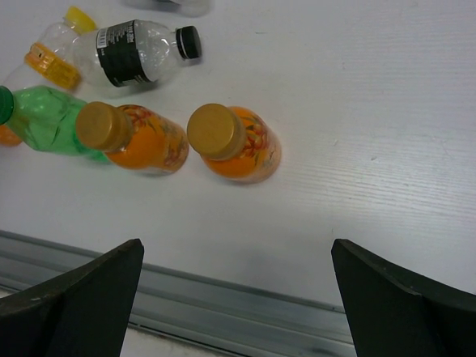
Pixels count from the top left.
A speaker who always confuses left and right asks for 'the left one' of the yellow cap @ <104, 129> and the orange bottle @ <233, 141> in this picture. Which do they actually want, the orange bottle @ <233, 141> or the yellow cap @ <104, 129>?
the orange bottle
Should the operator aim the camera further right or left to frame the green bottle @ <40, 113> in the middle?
left
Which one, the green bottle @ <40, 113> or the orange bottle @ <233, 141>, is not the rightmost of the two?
the green bottle
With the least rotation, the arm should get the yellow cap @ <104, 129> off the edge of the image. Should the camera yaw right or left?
right
